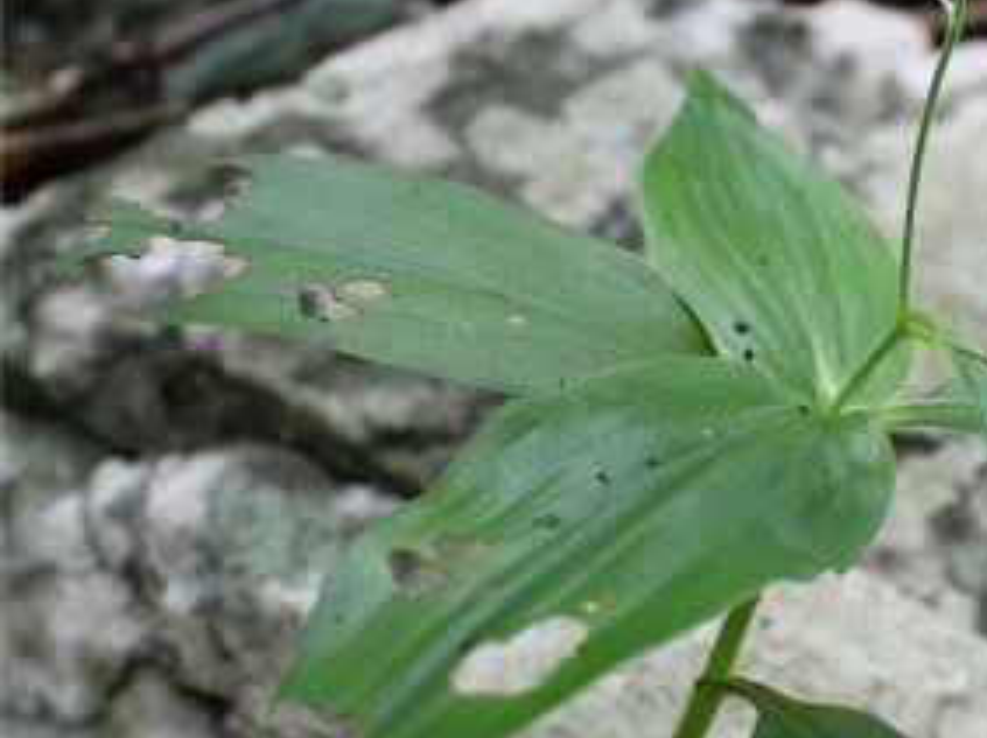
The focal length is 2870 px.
the depth at the lance-shaped leaf at (565,561)? (Unit: m) Tell me briefly.
Answer: Maybe 0.336 meters.
